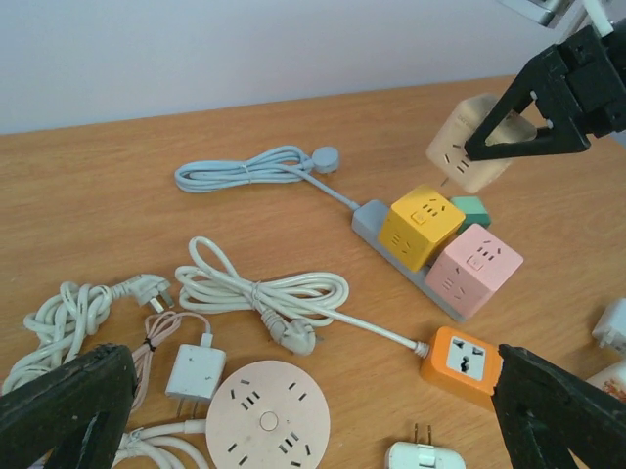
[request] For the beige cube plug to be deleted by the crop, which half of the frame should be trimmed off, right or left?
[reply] right
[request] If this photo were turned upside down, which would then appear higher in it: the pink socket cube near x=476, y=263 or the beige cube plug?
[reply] the pink socket cube
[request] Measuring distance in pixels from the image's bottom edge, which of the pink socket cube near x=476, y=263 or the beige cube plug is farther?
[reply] the beige cube plug
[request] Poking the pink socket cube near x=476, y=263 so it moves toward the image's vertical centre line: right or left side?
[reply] right
